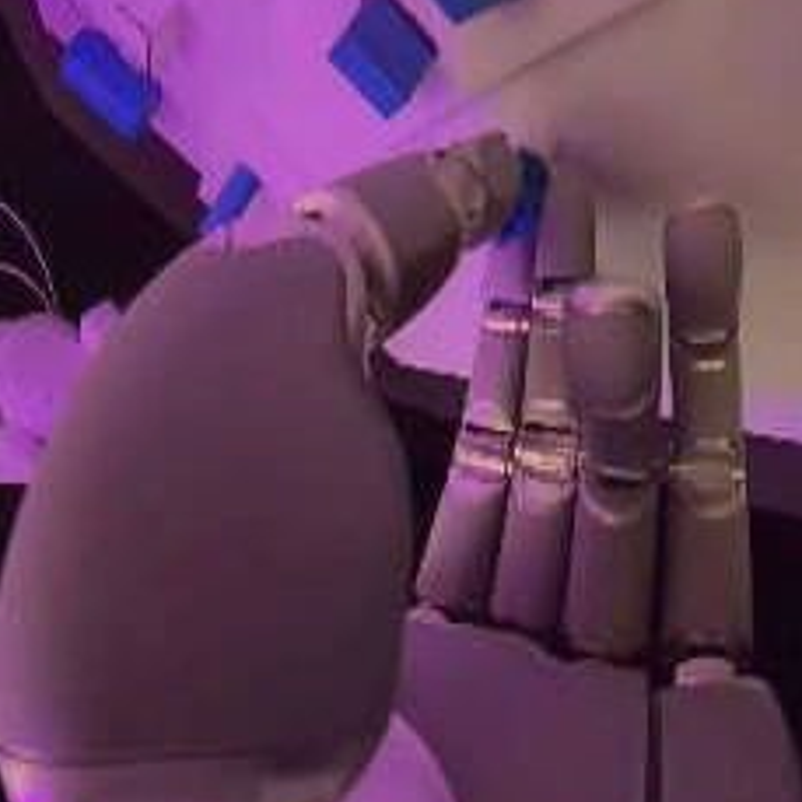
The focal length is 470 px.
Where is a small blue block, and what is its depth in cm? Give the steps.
Pixel: (386, 54)
Edges: (354, 19), (416, 86)
Size in pixels = √((416 − 354)² + (86 − 19)²) = 91 px
Actual size ≈ 2.0 cm
Distance from the camera = focal length × actual size ÷ size in pixels = 470 × 2.0 ÷ 91 = 10.3 cm
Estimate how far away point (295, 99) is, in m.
0.172
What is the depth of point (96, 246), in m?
0.581
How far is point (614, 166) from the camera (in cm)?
11.5
